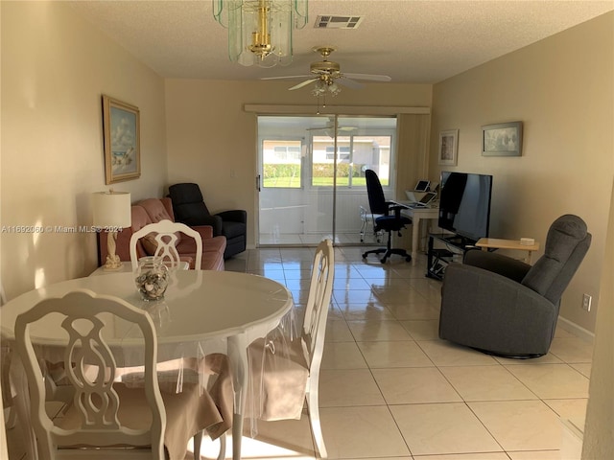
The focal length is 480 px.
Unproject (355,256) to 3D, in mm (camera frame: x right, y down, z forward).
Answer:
(662, 361, 6598)

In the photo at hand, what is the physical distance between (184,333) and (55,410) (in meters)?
0.82

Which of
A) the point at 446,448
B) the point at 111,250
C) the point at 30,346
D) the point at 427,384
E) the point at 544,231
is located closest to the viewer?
the point at 30,346

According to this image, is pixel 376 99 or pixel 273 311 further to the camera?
pixel 376 99

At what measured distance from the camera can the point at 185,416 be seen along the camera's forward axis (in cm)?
178

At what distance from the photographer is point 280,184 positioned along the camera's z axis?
7117mm

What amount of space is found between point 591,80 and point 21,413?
160 inches

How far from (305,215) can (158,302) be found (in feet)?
16.9

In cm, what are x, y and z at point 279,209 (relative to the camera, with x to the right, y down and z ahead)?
(-41, -31, 720)

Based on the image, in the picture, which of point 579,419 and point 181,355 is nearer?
point 579,419

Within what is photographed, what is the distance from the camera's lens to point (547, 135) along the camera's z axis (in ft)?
13.4

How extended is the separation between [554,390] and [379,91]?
491cm

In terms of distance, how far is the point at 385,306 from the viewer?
4.44 meters

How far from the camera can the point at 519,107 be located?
4508 millimetres

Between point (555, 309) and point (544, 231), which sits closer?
point (555, 309)

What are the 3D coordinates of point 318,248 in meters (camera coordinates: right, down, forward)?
(0.06, 0.10, 2.50)

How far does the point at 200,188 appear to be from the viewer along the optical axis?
6805 millimetres

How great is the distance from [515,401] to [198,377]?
6.04ft

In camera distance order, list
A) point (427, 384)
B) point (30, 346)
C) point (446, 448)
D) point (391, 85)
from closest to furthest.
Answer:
1. point (30, 346)
2. point (446, 448)
3. point (427, 384)
4. point (391, 85)

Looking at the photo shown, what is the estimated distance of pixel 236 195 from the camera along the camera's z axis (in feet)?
22.5

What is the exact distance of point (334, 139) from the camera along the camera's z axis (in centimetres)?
702

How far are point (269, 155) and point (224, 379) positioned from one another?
5269 mm

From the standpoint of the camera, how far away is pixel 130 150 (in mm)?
4785
